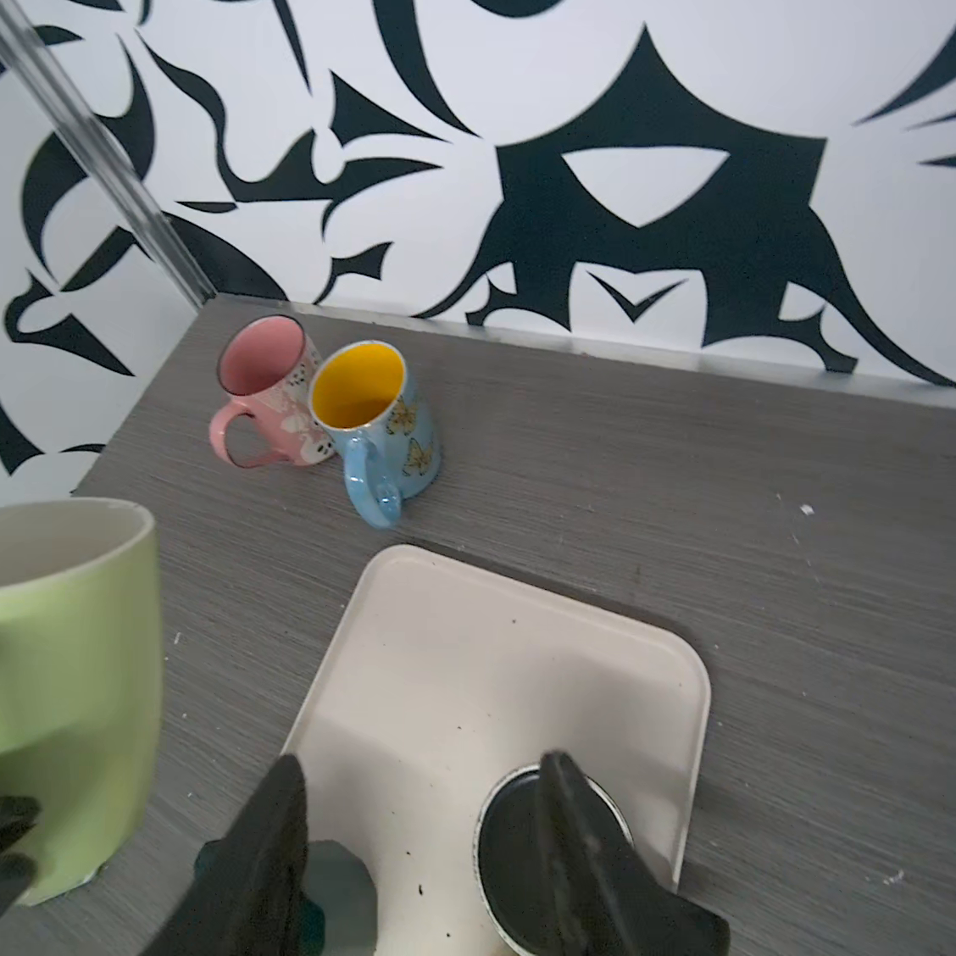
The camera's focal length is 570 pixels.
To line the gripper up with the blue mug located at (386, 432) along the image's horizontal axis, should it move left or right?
left

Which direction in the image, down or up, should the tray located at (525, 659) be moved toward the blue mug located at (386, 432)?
up

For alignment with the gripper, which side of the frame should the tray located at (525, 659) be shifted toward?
left

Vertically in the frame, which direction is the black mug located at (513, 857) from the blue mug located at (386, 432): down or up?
down

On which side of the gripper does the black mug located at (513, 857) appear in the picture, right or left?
right

